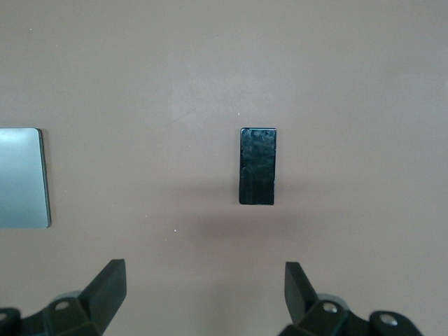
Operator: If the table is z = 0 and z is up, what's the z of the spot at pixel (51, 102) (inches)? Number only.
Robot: 0.0
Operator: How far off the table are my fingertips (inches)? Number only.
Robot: 15.8
